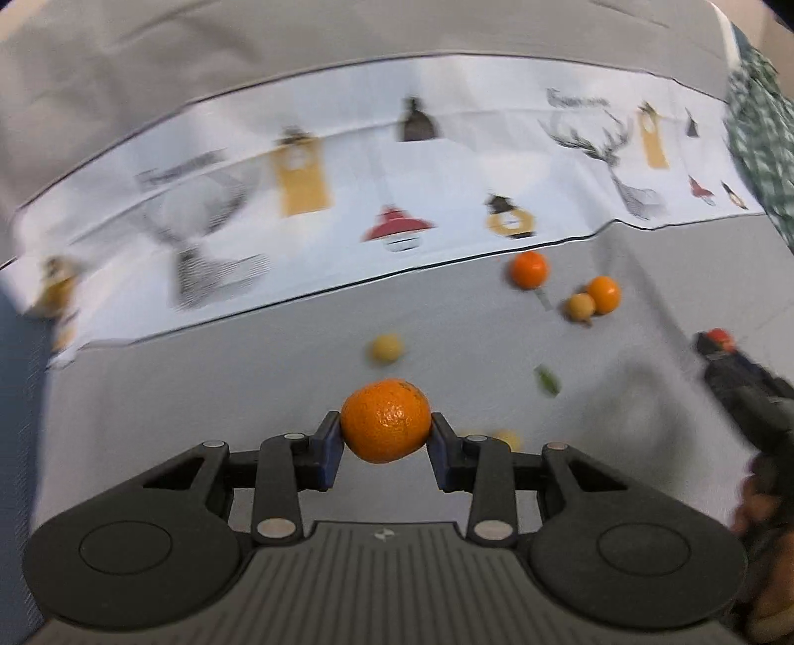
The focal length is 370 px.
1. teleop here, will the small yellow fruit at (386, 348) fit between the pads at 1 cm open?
No
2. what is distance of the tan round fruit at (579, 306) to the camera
The range from the camera to the tan round fruit at (579, 306) is 33.5 cm.
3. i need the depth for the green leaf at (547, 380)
The distance from the camera to the green leaf at (547, 380) is 30.6 cm.
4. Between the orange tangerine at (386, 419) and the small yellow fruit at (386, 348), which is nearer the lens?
For the small yellow fruit at (386, 348) versus the orange tangerine at (386, 419), closer to the camera is the orange tangerine.
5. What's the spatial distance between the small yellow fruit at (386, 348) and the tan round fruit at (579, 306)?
Measured point to point, the small yellow fruit at (386, 348) and the tan round fruit at (579, 306) are 19.8 cm apart.
